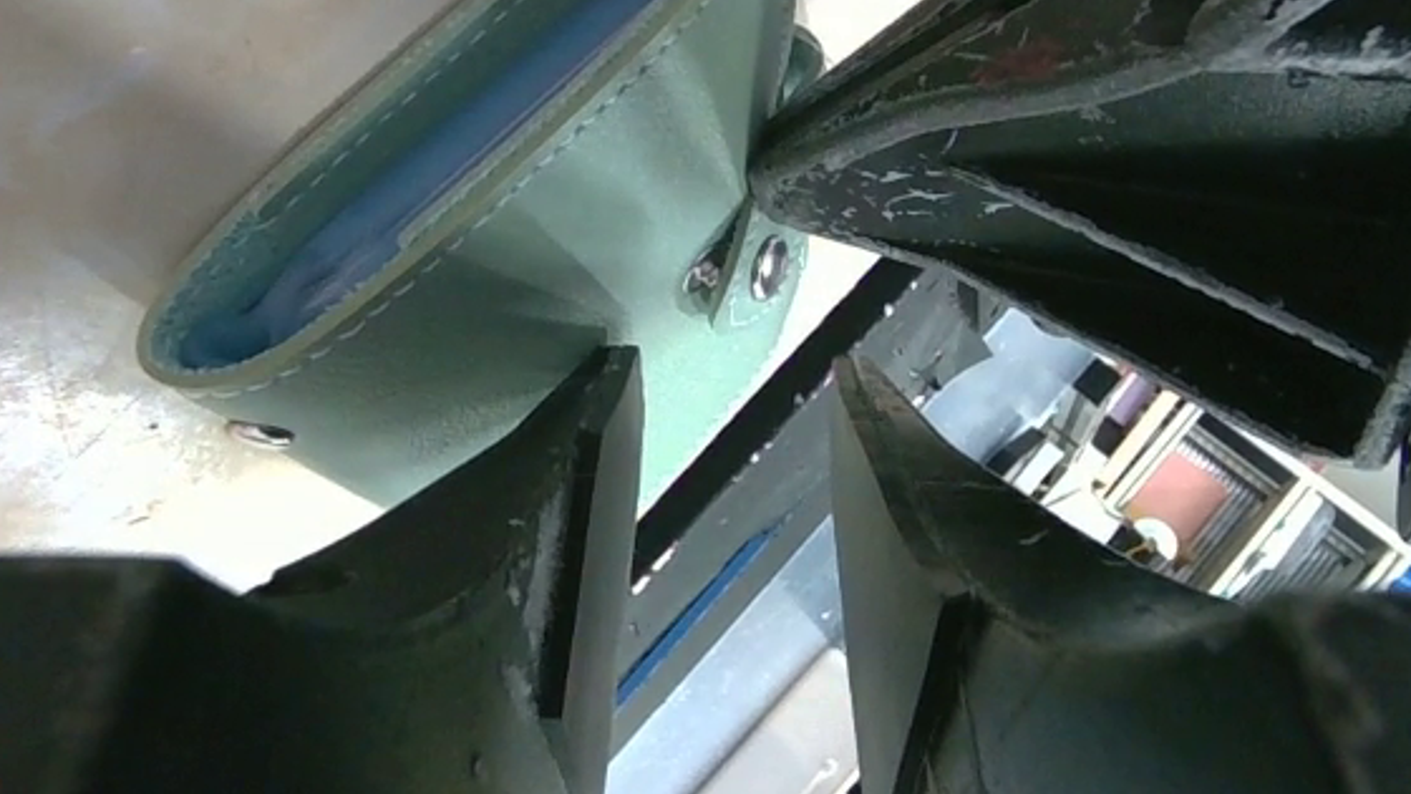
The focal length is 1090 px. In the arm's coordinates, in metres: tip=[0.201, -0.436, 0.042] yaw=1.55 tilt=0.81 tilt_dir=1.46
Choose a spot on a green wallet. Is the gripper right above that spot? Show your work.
Green wallet: at (585, 240)
Spot straight below the gripper: (674, 332)
Offset right in the image ≈ -0.012 m
Offset up in the image ≈ 0.033 m
Image right, in the arm's axes = (cos(yaw), sin(yaw)) = (cos(1.55), sin(1.55)) = (0.021, 1.000)
Image up, in the arm's axes = (-sin(yaw), cos(yaw)) = (-1.000, 0.021)
Move = offset right * image right + offset up * image up = -0.012 * (0.021, 1.000) + 0.033 * (-1.000, 0.021) = (-0.033, -0.011) m
Goal = tip + move = (0.201, -0.436) + (-0.033, -0.011) = (0.168, -0.447) m
Distance to move = sqrt((-0.033)^2 + (-0.011)^2) = 0.035 m
Lined up (within 0.02 m)? 0.035 >= 0.02, so no
